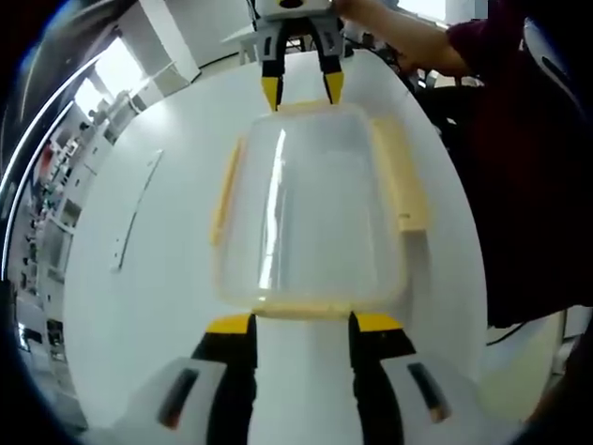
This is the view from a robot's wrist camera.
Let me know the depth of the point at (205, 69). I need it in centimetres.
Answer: 310.1 centimeters
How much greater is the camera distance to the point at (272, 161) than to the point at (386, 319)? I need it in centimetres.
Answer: 19.0 centimeters
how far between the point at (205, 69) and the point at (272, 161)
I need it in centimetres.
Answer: 482.3 centimeters
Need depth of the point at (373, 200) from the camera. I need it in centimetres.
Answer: 22.1 centimeters
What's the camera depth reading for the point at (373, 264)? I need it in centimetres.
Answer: 19.1 centimeters
